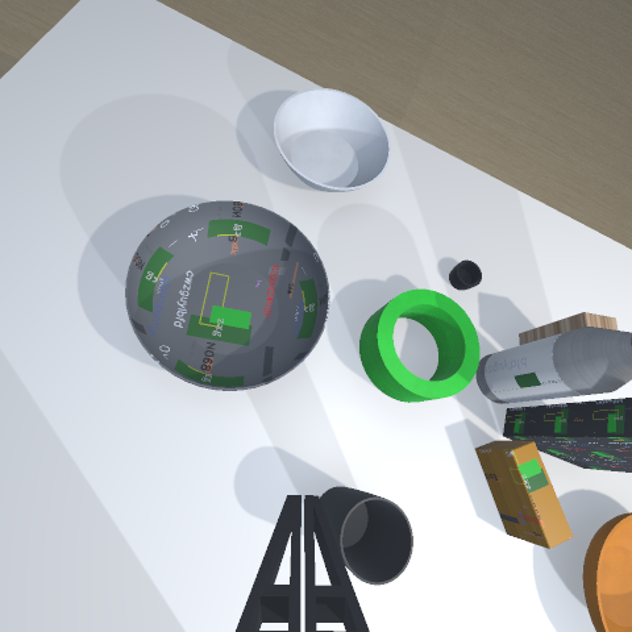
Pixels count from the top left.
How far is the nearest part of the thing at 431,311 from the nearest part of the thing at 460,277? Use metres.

0.048 meters.

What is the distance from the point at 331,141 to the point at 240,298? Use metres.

0.230 meters.

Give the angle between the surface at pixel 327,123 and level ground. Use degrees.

55°.

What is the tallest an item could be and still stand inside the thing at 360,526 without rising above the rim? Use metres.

0.078 meters.

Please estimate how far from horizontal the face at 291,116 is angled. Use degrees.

59°.

